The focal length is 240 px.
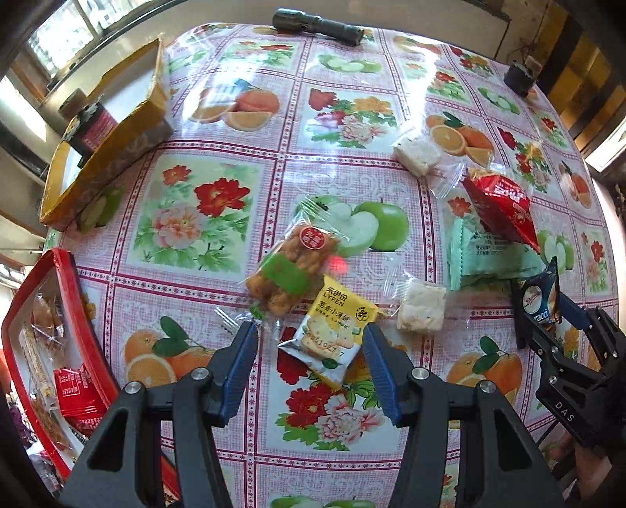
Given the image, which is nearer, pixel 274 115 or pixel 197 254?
pixel 197 254

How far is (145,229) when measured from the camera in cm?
15.2

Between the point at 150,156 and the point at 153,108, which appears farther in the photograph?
the point at 150,156

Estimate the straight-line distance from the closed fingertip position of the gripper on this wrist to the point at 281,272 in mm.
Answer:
39

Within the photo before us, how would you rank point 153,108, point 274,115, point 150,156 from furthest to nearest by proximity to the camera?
point 274,115
point 150,156
point 153,108

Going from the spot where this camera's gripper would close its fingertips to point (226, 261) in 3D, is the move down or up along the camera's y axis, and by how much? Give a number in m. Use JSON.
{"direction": "up", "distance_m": 0.037}

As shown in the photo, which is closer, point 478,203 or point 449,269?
point 478,203

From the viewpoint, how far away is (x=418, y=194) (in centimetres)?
17.7

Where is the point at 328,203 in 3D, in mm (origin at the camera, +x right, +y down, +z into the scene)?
(14, -46, 178)

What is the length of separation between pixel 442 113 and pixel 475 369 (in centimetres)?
26.4

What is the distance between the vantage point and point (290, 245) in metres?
0.151

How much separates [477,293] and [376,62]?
312 millimetres

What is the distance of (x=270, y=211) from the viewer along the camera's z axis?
176mm

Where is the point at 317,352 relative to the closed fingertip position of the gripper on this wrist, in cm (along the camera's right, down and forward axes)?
(0.4, 1.9, 0.9)

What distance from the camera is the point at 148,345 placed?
0.137 metres

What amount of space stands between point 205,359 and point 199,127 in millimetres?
192

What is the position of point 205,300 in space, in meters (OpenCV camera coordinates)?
(-0.072, 0.025, 0.154)

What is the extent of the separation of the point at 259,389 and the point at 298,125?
8.72 inches

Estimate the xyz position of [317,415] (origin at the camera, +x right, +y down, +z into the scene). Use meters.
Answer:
(0.005, 0.104, 0.142)

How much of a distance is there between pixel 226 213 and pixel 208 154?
58mm

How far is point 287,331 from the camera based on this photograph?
0.157 metres

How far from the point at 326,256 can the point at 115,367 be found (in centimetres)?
18.3

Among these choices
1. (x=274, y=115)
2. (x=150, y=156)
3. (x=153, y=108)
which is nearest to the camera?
(x=153, y=108)

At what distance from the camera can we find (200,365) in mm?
143

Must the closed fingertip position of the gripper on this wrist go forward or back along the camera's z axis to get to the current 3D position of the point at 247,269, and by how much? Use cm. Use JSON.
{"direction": "forward", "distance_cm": 3.3}

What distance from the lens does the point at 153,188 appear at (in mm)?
158

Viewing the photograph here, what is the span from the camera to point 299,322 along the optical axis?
159 mm
